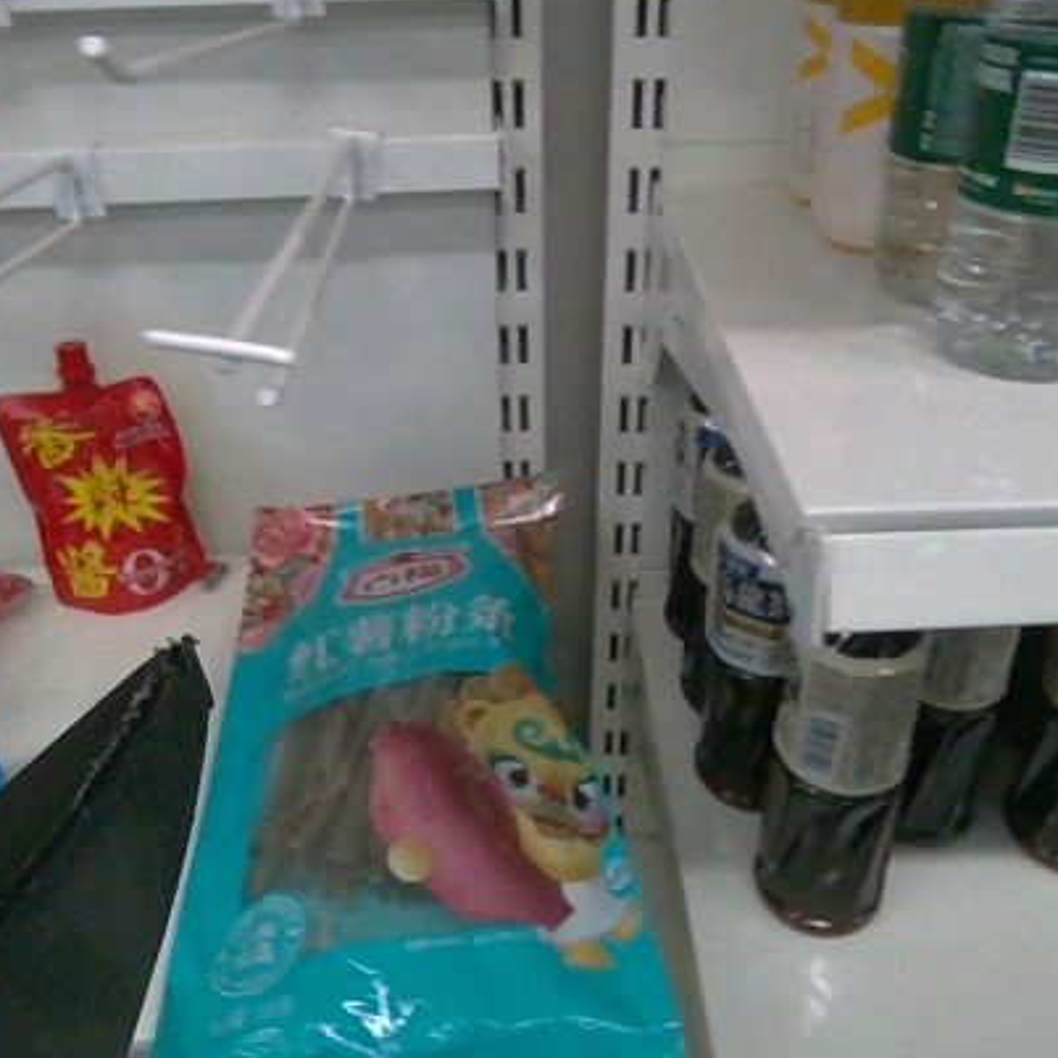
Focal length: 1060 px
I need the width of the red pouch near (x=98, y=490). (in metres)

Roughly 0.095 m.

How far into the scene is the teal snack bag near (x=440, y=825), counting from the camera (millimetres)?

Roughly 453 mm.

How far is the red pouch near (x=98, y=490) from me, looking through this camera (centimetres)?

Roughly 62.0 cm.

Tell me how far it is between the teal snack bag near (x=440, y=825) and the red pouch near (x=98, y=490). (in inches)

Roughly 12.0 in.

